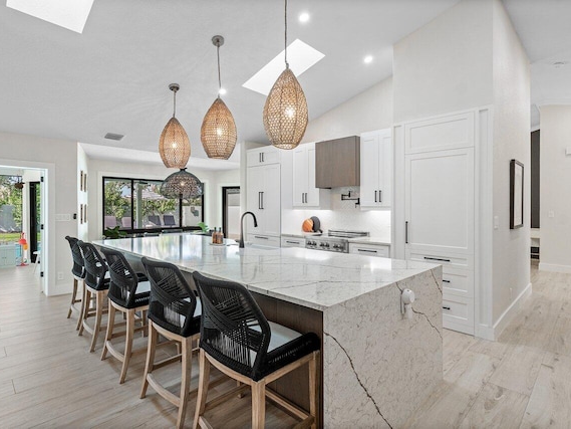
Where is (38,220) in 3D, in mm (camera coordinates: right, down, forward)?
(-6042, 146, 7800)

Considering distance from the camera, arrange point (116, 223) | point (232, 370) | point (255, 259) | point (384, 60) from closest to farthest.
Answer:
point (232, 370) → point (255, 259) → point (384, 60) → point (116, 223)

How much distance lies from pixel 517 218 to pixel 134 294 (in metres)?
4.18

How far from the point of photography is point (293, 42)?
3836 mm

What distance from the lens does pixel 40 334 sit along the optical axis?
330 centimetres

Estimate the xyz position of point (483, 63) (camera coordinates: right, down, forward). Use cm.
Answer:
(190, -145, 320)

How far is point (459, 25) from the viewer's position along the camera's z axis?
3355mm

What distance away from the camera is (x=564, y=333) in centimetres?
336

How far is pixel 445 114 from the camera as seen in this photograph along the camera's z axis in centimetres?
344

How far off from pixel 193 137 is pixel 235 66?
197 cm

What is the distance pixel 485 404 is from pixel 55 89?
505 centimetres

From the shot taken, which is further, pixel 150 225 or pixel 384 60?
pixel 150 225

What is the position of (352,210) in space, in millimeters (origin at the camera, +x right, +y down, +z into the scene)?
(1046, -64, 5148)

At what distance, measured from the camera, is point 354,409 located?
159 cm

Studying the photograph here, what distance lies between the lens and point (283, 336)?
1640 millimetres

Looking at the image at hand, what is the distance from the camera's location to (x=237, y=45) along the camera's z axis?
3.50 meters

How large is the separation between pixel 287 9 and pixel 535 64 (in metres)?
3.75

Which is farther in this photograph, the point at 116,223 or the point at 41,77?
the point at 116,223

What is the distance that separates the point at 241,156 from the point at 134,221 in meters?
3.98

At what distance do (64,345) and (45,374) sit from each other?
0.58 metres

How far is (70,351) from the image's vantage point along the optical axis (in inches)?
114

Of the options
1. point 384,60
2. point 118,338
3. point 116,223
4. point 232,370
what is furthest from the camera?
point 116,223

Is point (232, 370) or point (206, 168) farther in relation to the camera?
point (206, 168)
